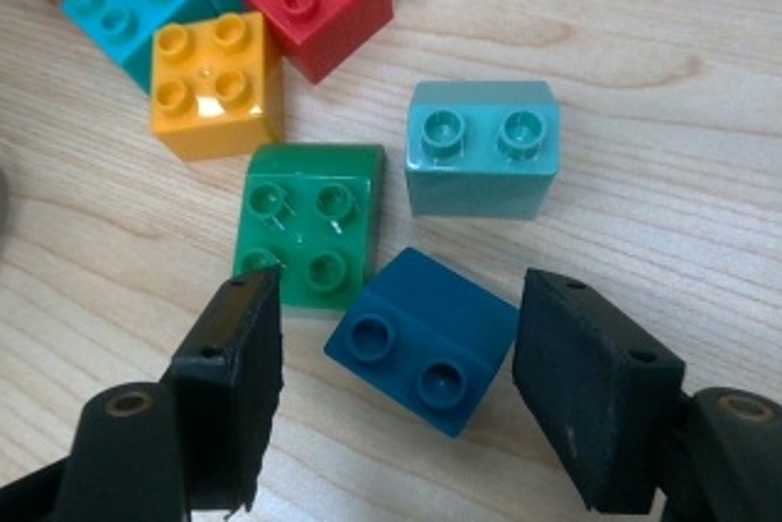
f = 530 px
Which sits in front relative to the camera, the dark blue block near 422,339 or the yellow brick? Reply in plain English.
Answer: Weighing the dark blue block near 422,339 against the yellow brick for camera distance, the nearer is the dark blue block.
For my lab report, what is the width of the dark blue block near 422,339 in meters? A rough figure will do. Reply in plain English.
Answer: The breadth of the dark blue block near 422,339 is about 0.03 m.
